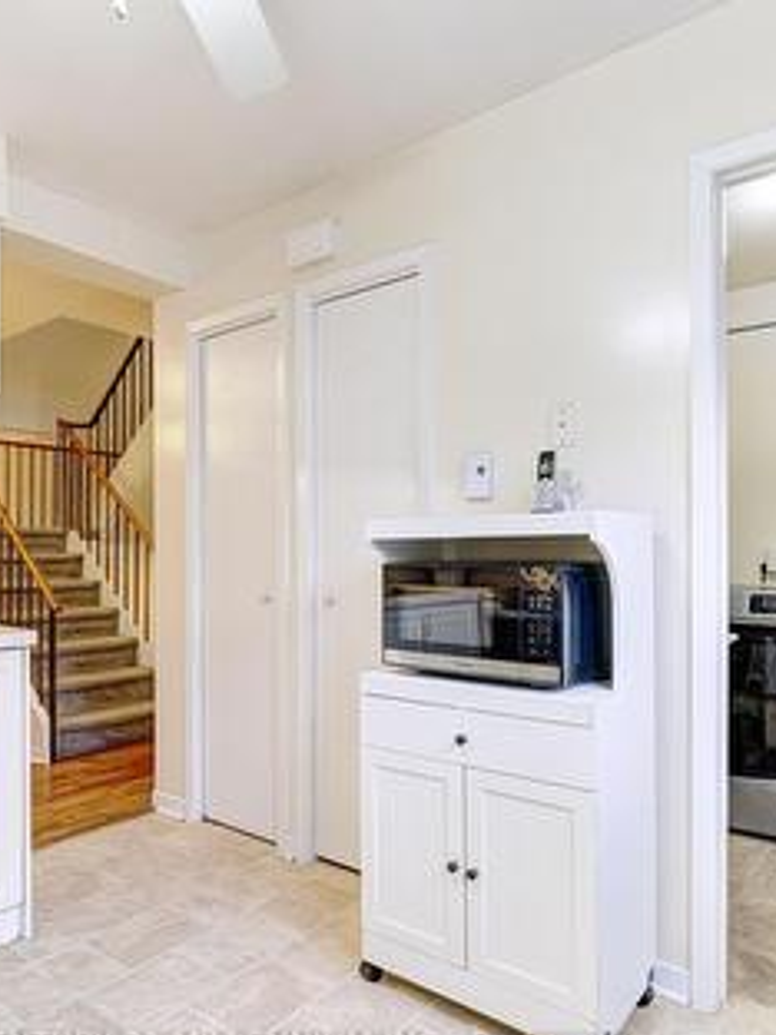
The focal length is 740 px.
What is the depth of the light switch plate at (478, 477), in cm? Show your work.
Edges: (479, 453), (478, 501)
True size ≈ 15.4 cm
Size in the image = √((479 - 478)² + (501 - 453)²) = 48 px
Distance from the camera = focal length × true size / size in the image = 740 × 15.4 / 48 = 237.4 cm
